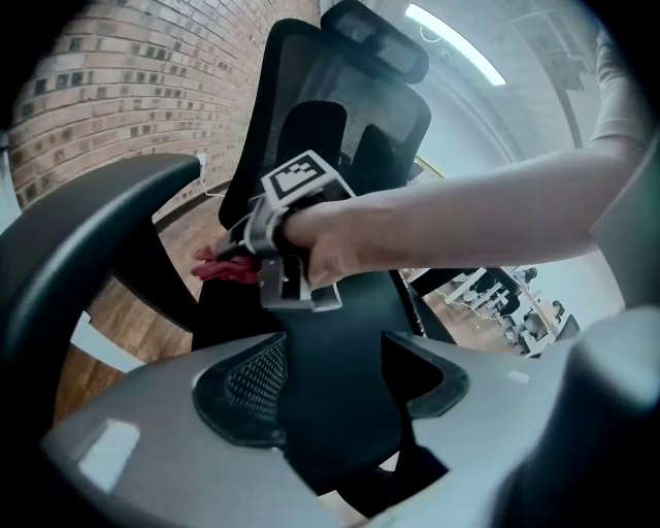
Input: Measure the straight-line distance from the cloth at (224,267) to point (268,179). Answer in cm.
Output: Measured point to point, the cloth at (224,267) and point (268,179) are 12.0 cm apart.
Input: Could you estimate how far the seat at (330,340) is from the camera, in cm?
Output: The estimated depth of the seat at (330,340) from the camera is 21.9 cm.
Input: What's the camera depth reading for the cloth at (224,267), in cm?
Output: Seen from the camera, the cloth at (224,267) lies at a depth of 17.4 cm.
